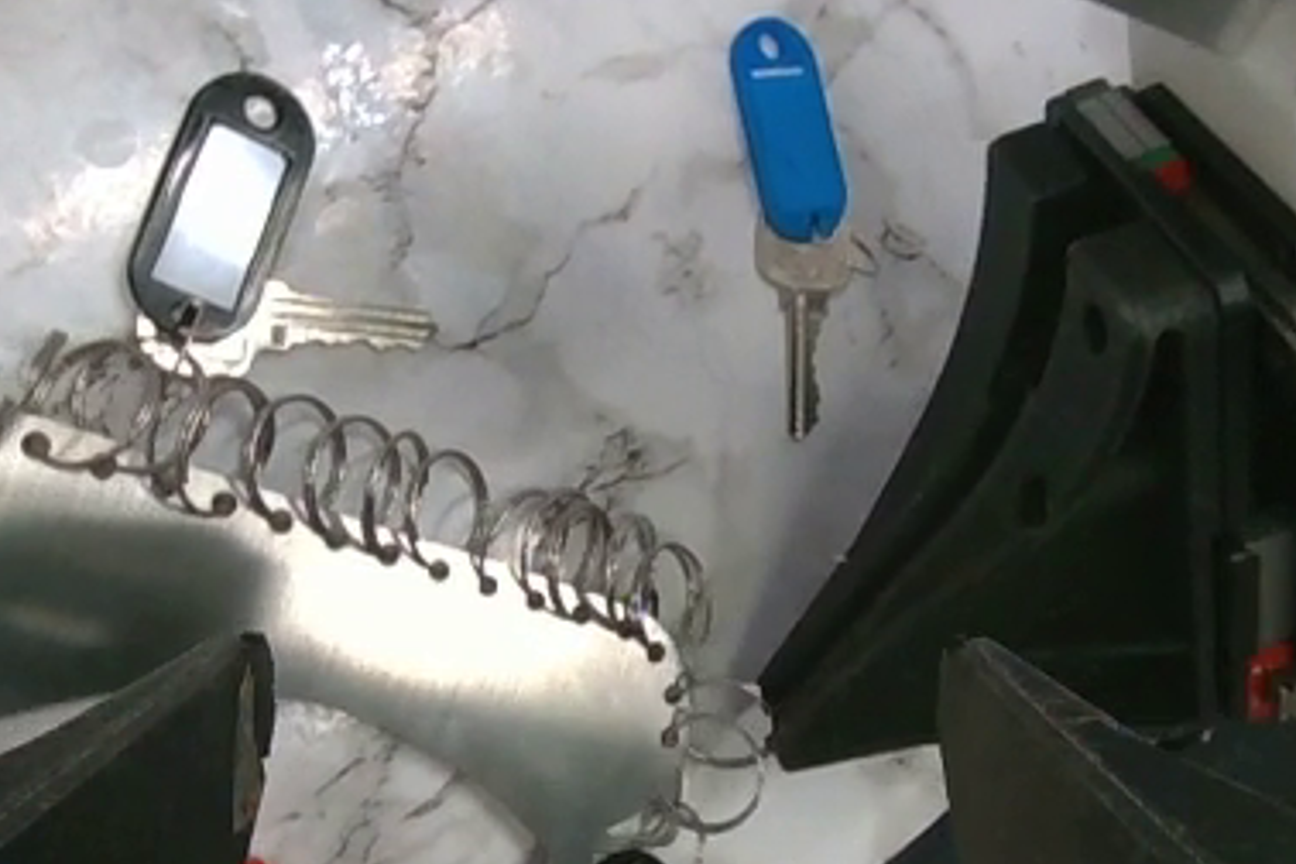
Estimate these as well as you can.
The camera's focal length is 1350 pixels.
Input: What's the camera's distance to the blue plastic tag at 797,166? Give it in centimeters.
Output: approx. 29.0 centimeters
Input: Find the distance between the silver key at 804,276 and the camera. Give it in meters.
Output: approx. 0.295 meters
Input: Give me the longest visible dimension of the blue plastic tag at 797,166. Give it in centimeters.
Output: approx. 4.9 centimeters
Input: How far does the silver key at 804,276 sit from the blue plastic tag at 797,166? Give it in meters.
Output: approx. 0.024 meters
